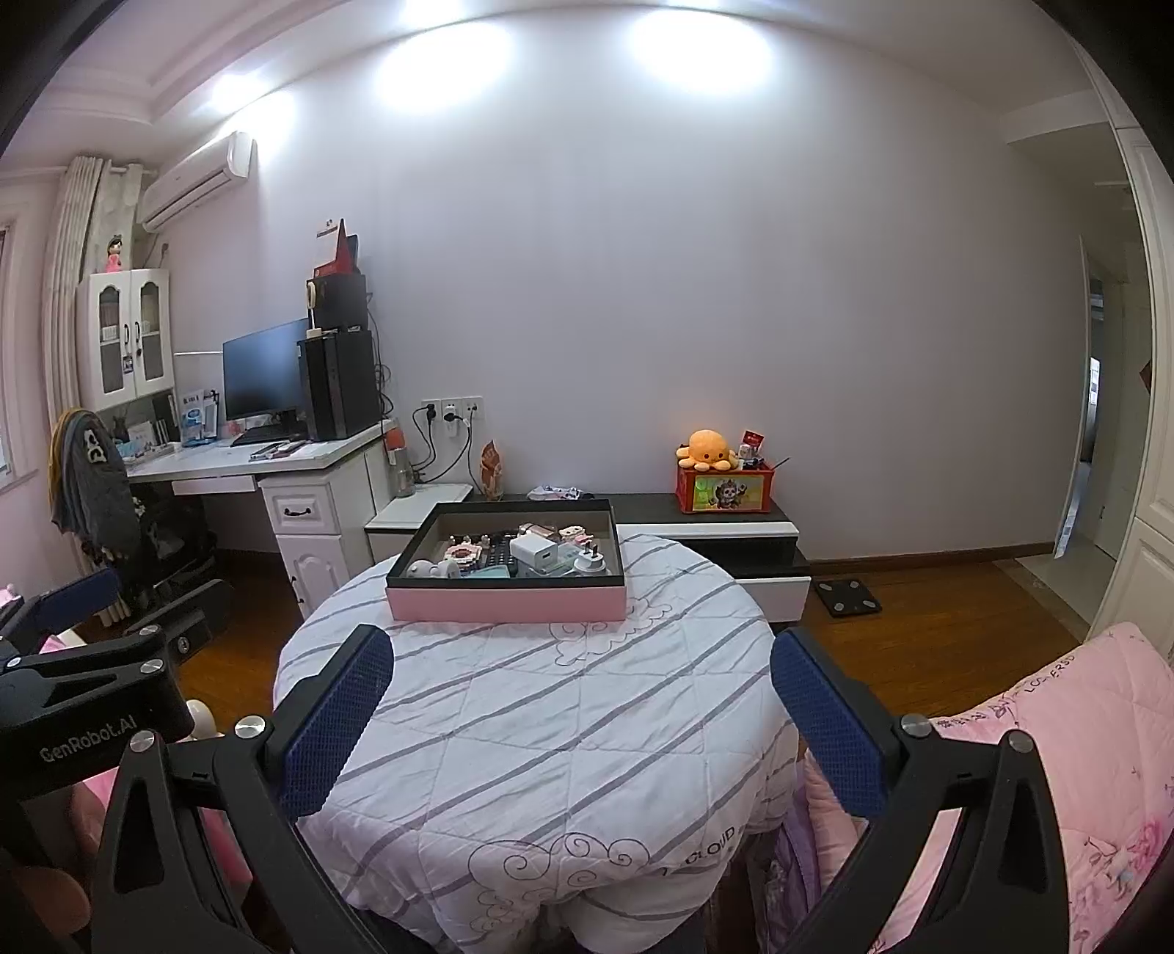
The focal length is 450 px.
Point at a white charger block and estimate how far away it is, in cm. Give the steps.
Pixel: (536, 551)
Endpoints: (510, 541), (557, 560)
Span in pixels = √((557 - 510)² + (560 - 541)²) = 51 px
True span ≈ 6.5 cm
Distance from the camera = focal length × true span / span in pixels = 450 × 6.5 / 51 = 57.4 cm
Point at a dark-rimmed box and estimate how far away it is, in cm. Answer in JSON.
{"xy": [564, 597], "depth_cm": 50.2}
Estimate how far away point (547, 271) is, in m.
1.492
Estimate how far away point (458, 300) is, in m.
1.538
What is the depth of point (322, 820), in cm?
26.8
